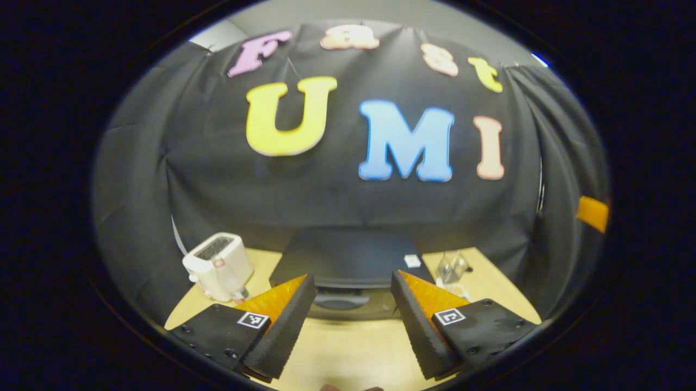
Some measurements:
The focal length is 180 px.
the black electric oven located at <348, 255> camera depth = 0.392 meters
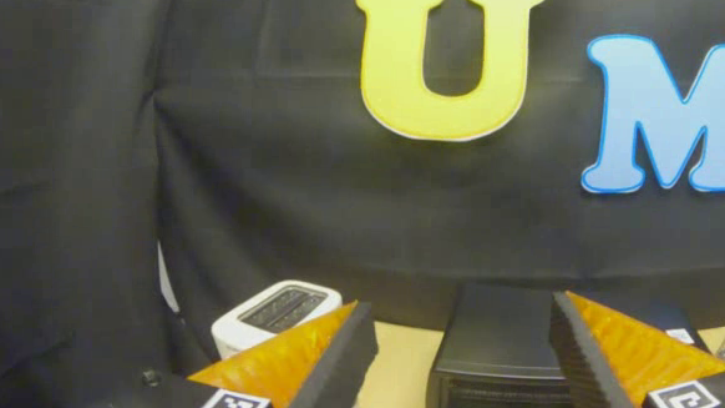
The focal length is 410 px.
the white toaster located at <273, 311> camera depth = 0.620 meters
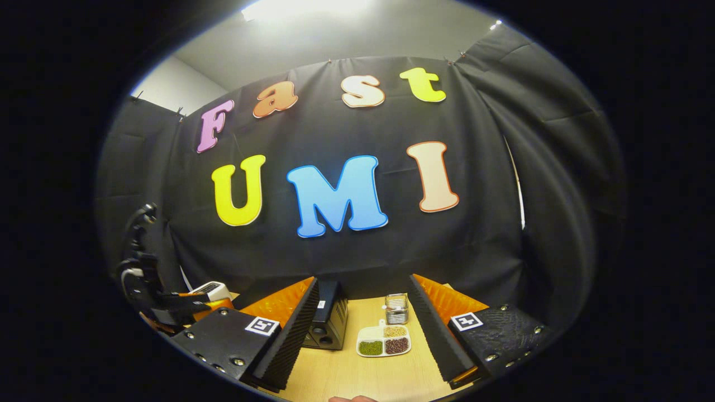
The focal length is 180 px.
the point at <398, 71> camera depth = 0.614 meters
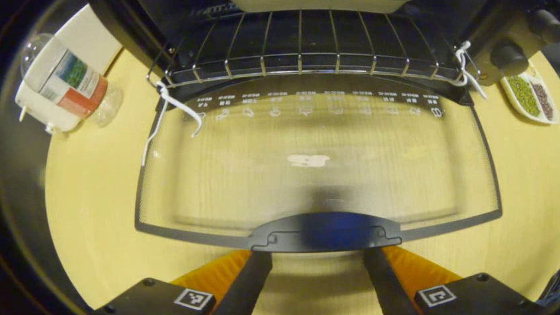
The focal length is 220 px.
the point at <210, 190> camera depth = 0.165 meters
